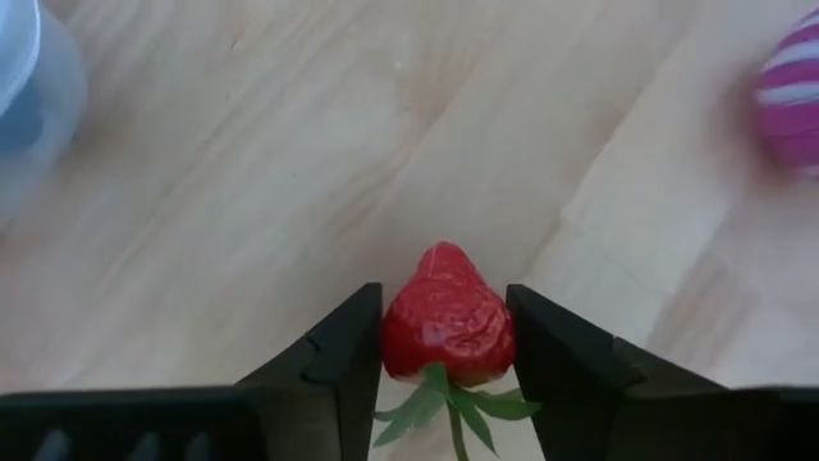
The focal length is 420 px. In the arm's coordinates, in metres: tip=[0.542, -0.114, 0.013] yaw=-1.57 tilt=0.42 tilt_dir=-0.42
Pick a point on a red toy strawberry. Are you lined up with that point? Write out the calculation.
Red toy strawberry: at (447, 320)
Spot straight below the gripper: (451, 306)
Error right in the image ≈ -0.007 m
Error up in the image ≈ 0.000 m
Image right, in the arm's axes = (cos(yaw), sin(yaw)) = (cos(-1.57), sin(-1.57)) = (0.001, -1.000)
Image up, in the arm's axes = (-sin(yaw), cos(yaw)) = (1.000, 0.001)
Move = error right * image right + error up * image up = -0.007 * (0.001, -1.000) + 0.000 * (1.000, 0.001) = (0.000, 0.007) m
Target = tip + move = (0.542, -0.114) + (0.000, 0.007) = (0.542, -0.107) m
Length of the move = sqrt(0.000^2 + 0.007^2) = 0.007 m
Lined up (within 0.02 m)? 0.007 < 0.02, so yes
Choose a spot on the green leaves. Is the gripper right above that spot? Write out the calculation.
Green leaves: at (449, 401)
Spot straight below the gripper: (451, 306)
Error right in the image ≈ -0.006 m
Error up in the image ≈ -0.017 m
Image right, in the arm's axes = (cos(yaw), sin(yaw)) = (cos(-1.57), sin(-1.57)) = (0.001, -1.000)
Image up, in the arm's axes = (-sin(yaw), cos(yaw)) = (1.000, 0.001)
Move = error right * image right + error up * image up = -0.006 * (0.001, -1.000) + (-0.017) * (1.000, 0.001) = (-0.017, 0.006) m
Target = tip + move = (0.542, -0.114) + (-0.017, 0.006) = (0.525, -0.108) m
Length of the move = sqrt((-0.017)^2 + 0.006^2) = 0.018 m
Lined up (within 0.02 m)? 0.018 < 0.02, so yes
